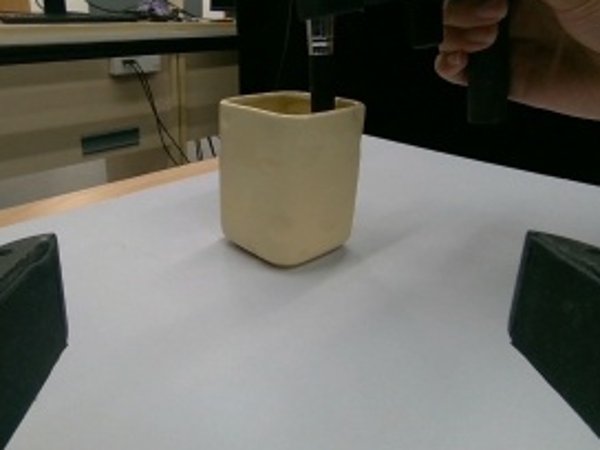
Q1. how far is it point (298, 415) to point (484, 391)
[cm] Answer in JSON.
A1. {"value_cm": 9.3}

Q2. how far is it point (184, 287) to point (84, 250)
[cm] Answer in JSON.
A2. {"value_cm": 9.7}

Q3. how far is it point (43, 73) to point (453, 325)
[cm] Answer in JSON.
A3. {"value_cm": 136.8}

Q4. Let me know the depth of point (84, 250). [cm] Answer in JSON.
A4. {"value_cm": 34.8}

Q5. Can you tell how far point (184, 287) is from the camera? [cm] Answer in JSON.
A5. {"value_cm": 31.1}

